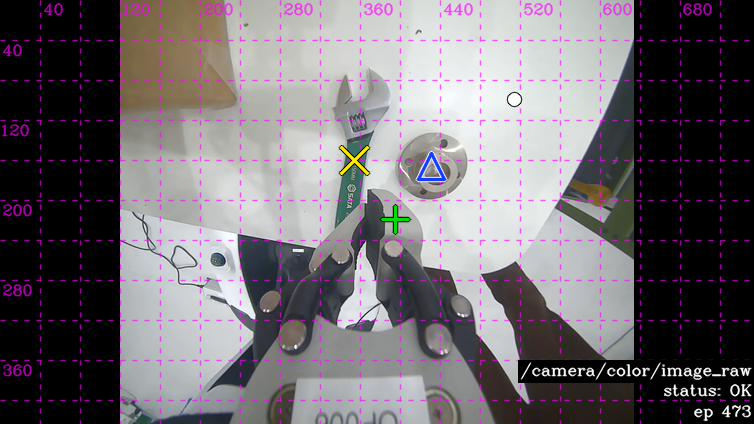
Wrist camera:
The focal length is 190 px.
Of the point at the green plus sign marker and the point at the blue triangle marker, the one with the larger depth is the point at the blue triangle marker.
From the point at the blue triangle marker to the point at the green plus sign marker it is 0.07 m.
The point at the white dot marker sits 0.14 m from the camera.
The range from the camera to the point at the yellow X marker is 0.16 m.
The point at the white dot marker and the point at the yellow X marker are 0.13 m apart.
